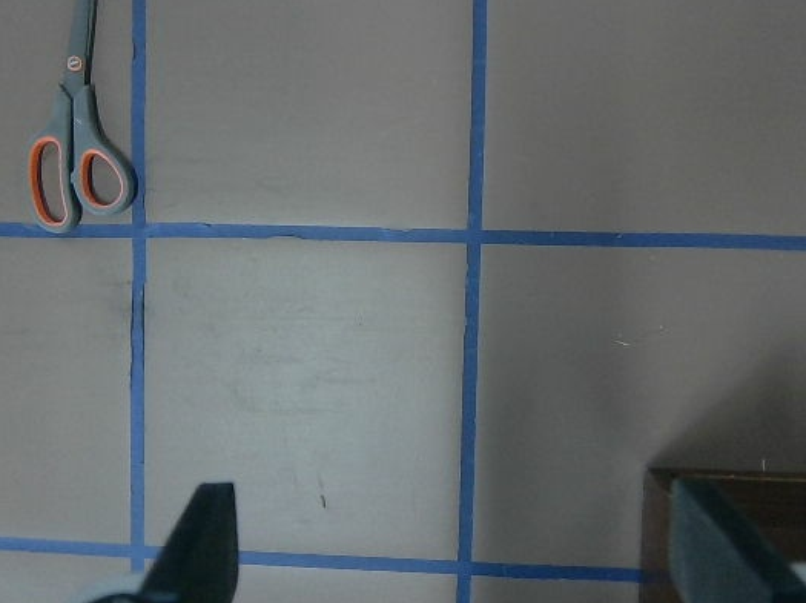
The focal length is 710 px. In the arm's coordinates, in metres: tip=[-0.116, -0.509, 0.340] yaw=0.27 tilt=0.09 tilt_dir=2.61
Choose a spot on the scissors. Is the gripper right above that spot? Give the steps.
Scissors: pixel (74, 140)
Where the gripper would land: (443, 303)
Gap right in the picture ~ -0.264 m
Gap up in the picture ~ 0.118 m
Picture right, in the arm's axes = (cos(yaw), sin(yaw)) = (cos(0.27), sin(0.27)) = (0.964, 0.267)
Picture up, in the arm's axes = (-sin(yaw), cos(yaw)) = (-0.267, 0.964)
Move = gap right * picture right + gap up * picture up = -0.264 * (0.964, 0.267) + 0.118 * (-0.267, 0.964) = (-0.286, 0.043) m
New position = tip + move = (-0.116, -0.509) + (-0.286, 0.043) = (-0.402, -0.466) m
Length of the move = sqrt((-0.286)**2 + 0.043**2) = 0.289 m
Lined up (within 0.02 m)? 0.289 >= 0.02, so no
